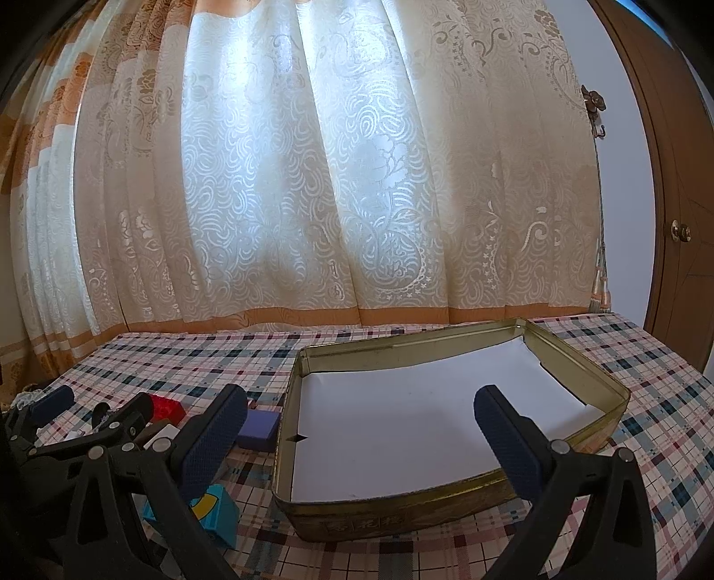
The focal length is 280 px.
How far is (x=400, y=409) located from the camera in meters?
0.251

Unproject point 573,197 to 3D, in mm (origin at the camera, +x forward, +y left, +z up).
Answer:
(329, -356, 184)

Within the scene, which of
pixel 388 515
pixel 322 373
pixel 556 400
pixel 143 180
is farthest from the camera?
pixel 143 180

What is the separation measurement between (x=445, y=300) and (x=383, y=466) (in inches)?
11.94

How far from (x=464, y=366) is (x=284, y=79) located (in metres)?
0.492

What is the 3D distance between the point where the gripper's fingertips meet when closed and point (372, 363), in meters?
0.184

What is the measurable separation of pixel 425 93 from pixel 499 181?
18.2cm

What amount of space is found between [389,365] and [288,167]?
1.033ft

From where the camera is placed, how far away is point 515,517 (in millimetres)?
125

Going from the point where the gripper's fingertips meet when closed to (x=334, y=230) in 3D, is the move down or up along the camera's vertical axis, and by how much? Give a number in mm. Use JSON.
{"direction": "up", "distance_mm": 152}

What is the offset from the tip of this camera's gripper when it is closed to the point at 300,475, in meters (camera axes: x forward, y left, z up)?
(0.051, 0.047, -0.093)

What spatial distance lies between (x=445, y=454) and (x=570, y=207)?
0.428m

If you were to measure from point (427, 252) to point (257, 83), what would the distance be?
0.426 m

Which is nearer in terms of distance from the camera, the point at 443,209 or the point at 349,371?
the point at 349,371

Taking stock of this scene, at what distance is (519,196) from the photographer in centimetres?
34.5

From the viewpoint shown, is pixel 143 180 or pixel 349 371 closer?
pixel 349 371

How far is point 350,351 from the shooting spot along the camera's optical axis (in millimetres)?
304

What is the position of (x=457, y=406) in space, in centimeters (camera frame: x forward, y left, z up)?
(24.6, -9.5, -9.7)

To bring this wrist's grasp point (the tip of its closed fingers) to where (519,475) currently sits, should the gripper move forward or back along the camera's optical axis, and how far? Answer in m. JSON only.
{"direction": "back", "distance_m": 0.067}

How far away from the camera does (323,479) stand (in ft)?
0.580

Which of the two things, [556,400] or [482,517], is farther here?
[556,400]

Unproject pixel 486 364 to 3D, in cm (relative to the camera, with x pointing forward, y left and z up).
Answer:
(30.0, -15.1, -6.8)

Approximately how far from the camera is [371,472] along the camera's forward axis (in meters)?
0.182

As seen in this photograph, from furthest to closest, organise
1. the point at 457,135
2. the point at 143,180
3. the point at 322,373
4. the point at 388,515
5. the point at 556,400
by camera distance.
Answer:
the point at 143,180, the point at 457,135, the point at 322,373, the point at 556,400, the point at 388,515

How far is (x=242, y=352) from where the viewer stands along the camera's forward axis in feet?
1.329

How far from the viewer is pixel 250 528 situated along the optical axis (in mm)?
136

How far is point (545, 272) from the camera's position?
1.266 ft
